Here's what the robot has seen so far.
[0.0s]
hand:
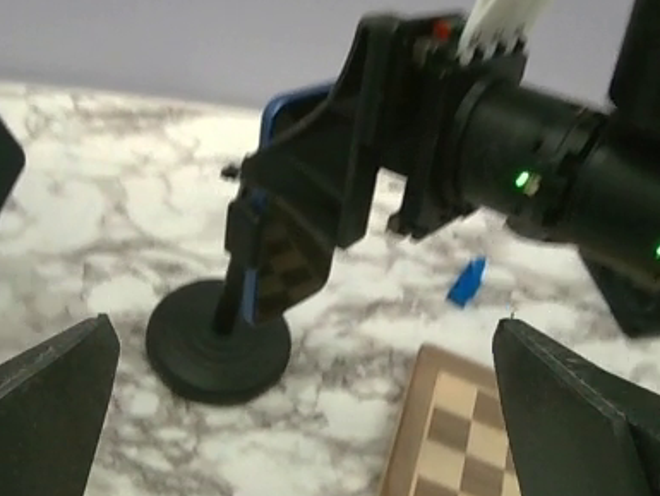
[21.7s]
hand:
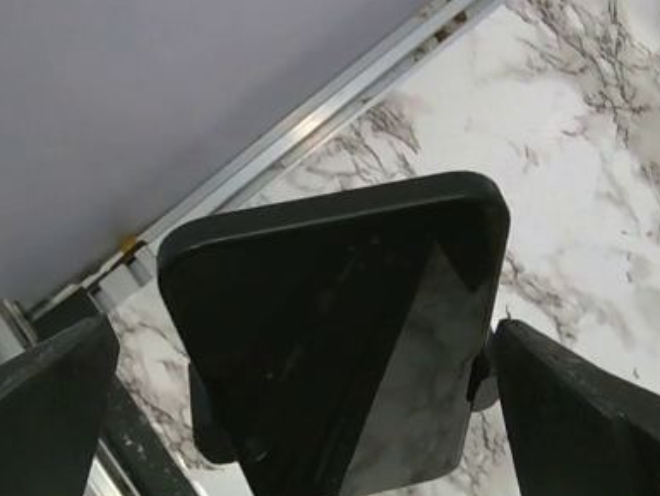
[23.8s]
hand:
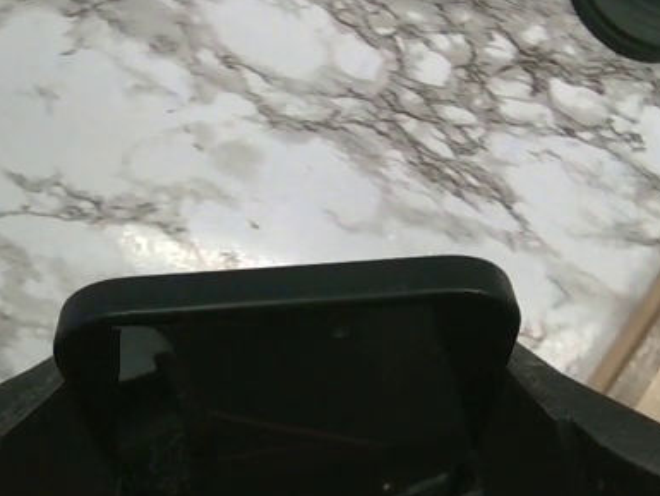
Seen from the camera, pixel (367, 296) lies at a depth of 0.103m.
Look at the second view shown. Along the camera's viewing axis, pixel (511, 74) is 0.412m out.
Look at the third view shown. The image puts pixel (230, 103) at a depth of 0.384m.
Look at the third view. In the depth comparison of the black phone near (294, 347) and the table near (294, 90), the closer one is the black phone.
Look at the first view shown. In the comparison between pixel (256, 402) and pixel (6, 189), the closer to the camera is pixel (6, 189).
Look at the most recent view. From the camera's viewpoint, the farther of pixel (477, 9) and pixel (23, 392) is pixel (477, 9).
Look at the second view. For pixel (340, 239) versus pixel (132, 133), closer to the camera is pixel (340, 239).
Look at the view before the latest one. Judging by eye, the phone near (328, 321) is 0.143m from the camera.
